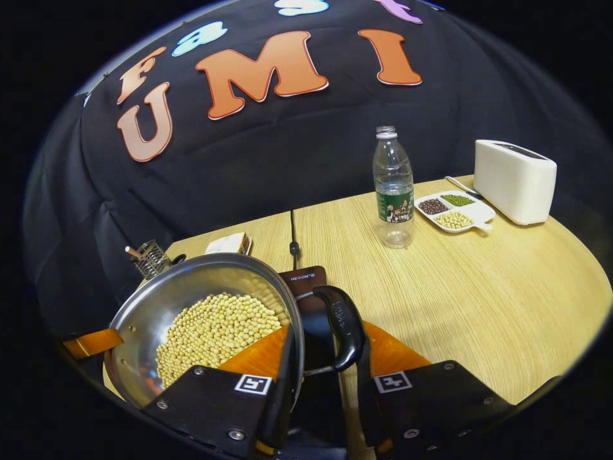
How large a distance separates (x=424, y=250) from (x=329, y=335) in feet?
0.802

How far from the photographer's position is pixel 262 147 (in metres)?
0.554

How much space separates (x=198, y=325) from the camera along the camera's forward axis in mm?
190

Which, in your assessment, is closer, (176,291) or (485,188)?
(176,291)

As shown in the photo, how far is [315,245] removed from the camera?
0.420 metres

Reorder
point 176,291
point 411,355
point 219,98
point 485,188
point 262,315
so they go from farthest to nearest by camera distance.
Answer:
point 219,98
point 485,188
point 176,291
point 262,315
point 411,355

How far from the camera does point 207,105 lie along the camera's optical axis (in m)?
0.454

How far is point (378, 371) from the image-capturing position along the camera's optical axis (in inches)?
2.67

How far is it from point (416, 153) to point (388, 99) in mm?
229

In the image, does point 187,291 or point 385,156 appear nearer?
point 187,291

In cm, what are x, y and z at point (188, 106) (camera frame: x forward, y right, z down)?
(44.5, -38.1, -44.3)

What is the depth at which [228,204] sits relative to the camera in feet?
2.149

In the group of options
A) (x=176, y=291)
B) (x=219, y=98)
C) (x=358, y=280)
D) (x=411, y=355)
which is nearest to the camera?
(x=411, y=355)

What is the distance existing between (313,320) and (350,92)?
2.086ft

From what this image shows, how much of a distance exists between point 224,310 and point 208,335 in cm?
4.0

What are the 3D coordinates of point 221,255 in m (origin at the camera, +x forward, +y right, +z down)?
(0.204, -0.092, 0.030)

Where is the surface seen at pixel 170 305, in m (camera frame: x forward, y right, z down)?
(0.204, -0.179, 0.108)

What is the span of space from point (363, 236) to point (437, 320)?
0.240 metres

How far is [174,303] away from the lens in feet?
0.678

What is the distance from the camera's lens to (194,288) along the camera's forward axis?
214mm

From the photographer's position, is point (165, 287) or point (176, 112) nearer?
point (165, 287)

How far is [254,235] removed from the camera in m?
0.528

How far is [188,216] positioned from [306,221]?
1.558 feet
